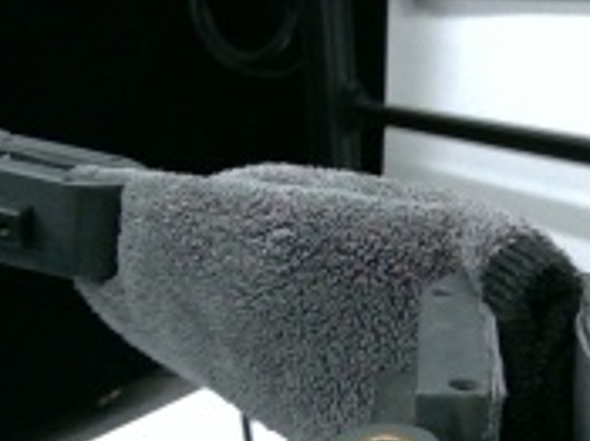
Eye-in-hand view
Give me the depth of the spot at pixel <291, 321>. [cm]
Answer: 12.3 centimeters
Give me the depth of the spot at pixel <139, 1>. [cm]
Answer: 148.9 centimeters
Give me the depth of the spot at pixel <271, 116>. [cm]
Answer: 172.4 centimeters
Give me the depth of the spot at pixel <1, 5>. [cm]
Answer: 134.3 centimeters
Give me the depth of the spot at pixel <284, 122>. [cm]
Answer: 174.9 centimeters
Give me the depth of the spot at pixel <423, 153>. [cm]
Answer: 184.3 centimeters
